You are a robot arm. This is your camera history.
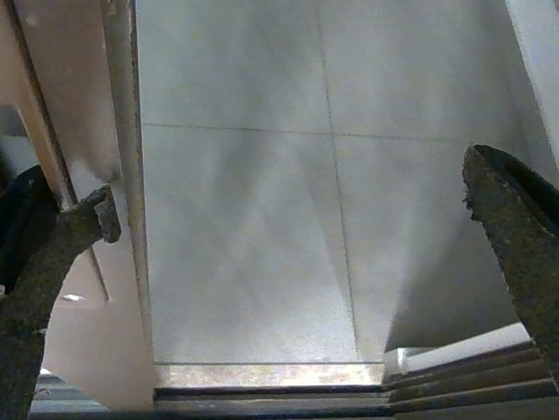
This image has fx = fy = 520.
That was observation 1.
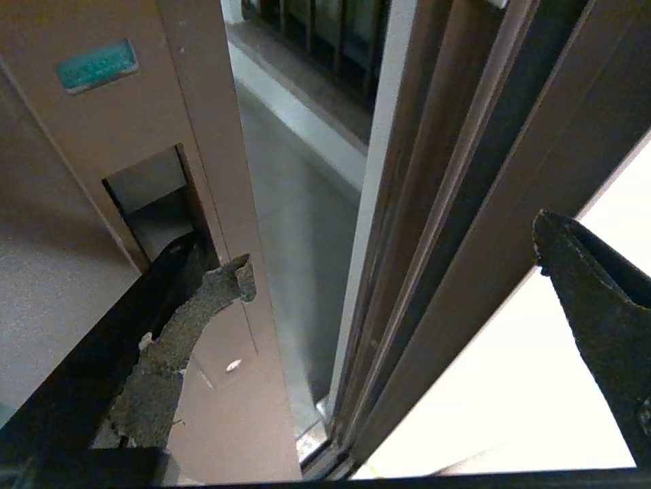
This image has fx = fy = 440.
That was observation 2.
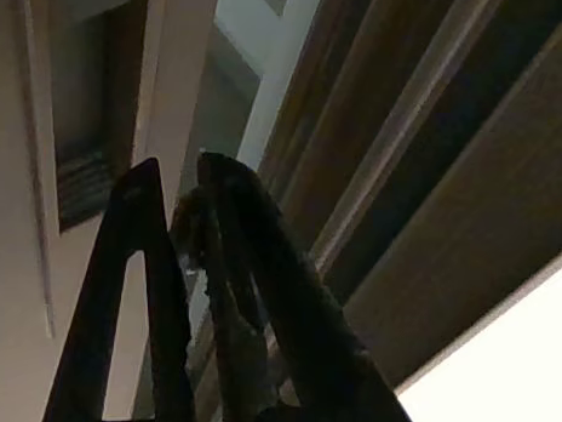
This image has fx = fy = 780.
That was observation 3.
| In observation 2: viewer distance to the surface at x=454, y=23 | 0.6 feet |
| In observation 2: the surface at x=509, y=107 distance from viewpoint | 0.7 feet |
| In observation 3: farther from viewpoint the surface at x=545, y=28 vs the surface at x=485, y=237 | the surface at x=485, y=237 |
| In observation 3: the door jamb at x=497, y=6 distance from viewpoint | 0.7 feet |
